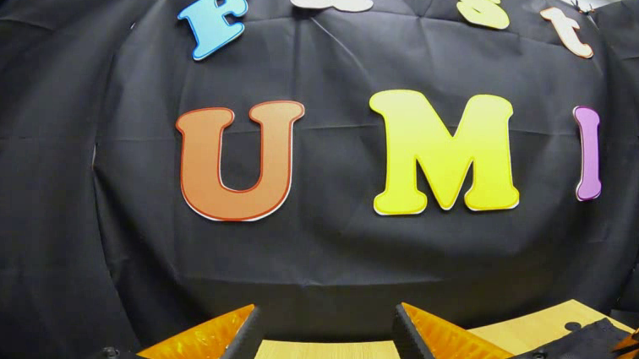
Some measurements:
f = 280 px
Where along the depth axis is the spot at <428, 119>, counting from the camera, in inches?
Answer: About 20.6in
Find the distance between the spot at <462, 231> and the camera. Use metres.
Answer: About 0.497m
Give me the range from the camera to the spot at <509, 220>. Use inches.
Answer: About 19.1in
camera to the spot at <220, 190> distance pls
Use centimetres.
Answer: About 55.6cm
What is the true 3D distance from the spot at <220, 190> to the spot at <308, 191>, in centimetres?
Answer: About 19.4cm
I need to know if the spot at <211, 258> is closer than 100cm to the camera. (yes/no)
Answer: Yes
